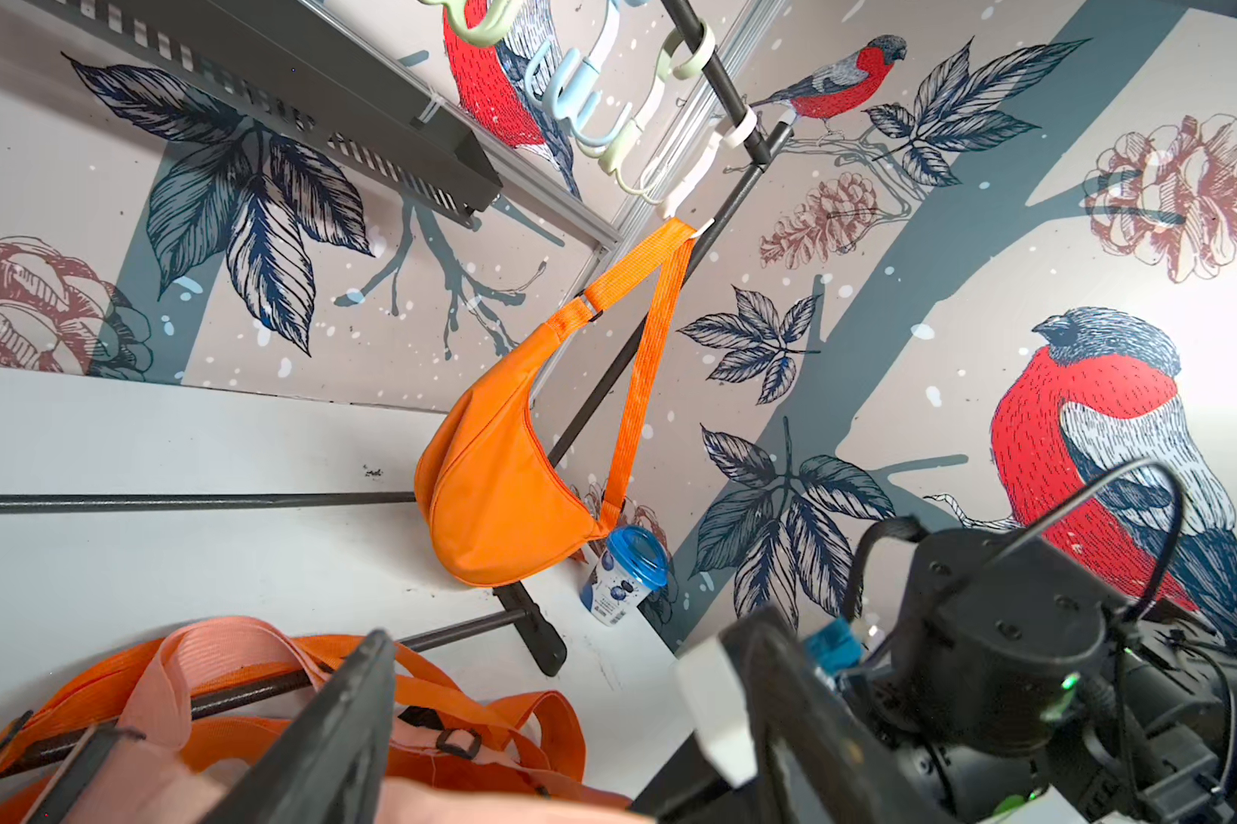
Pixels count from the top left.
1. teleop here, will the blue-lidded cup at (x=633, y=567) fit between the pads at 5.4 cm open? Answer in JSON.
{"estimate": false}
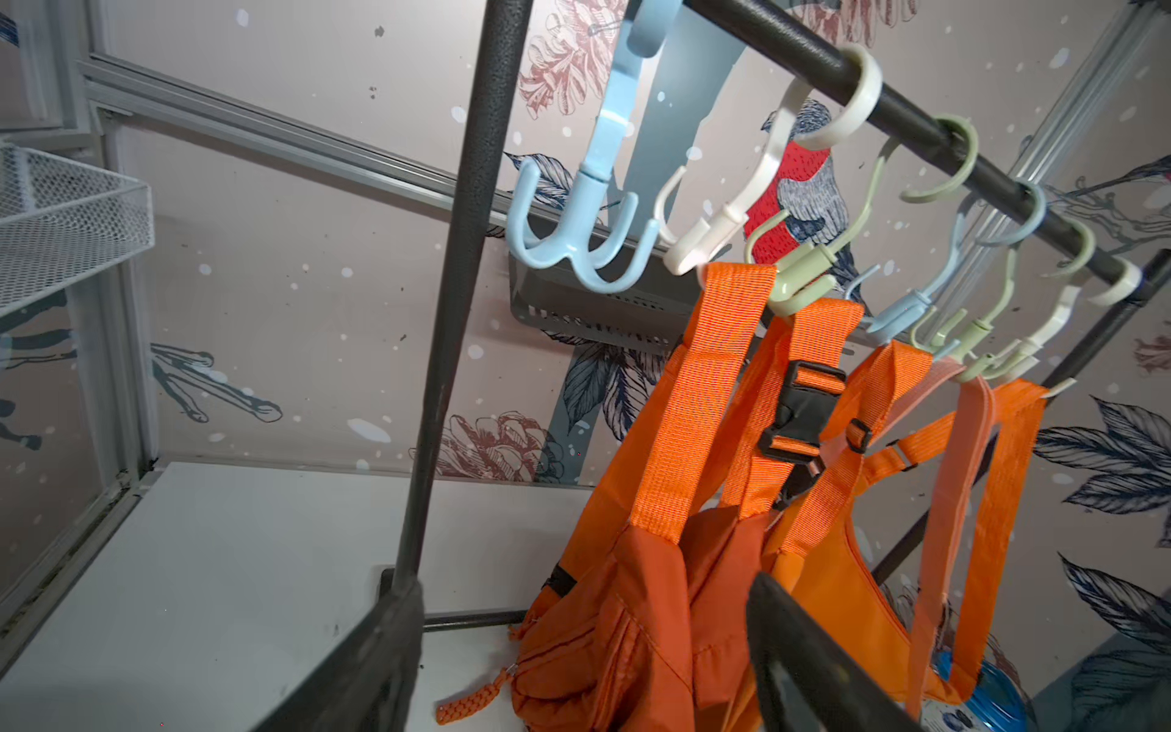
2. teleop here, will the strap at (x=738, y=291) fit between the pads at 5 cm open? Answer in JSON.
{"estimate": true}
